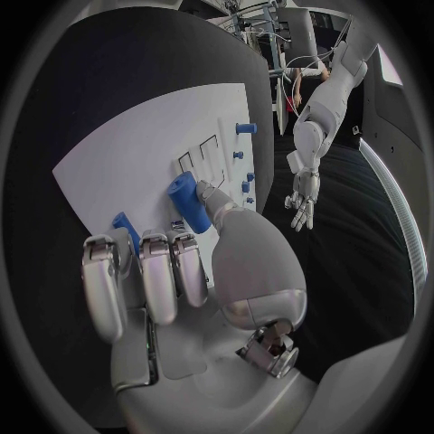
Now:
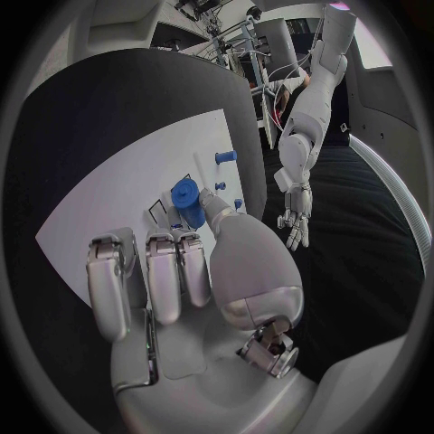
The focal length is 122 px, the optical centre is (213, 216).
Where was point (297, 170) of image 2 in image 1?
[309, 155]
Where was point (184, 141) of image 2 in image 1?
[210, 105]
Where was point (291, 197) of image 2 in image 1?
[300, 181]
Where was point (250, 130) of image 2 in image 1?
[265, 111]
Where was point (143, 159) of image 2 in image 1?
[173, 112]
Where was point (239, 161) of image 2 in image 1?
[254, 137]
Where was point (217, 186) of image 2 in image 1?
[235, 155]
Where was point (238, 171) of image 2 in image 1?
[252, 146]
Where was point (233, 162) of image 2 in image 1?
[250, 136]
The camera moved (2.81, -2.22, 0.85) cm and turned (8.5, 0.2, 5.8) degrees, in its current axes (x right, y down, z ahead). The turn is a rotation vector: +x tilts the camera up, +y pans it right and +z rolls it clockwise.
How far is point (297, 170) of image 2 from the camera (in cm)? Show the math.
Same point in image 1: (309, 155)
Lens distortion: too large to triangulate
Depth ~ 27.6 cm
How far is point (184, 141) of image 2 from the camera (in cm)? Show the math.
Same point in image 1: (210, 105)
Lens distortion: too large to triangulate
Depth ~ 18.7 cm
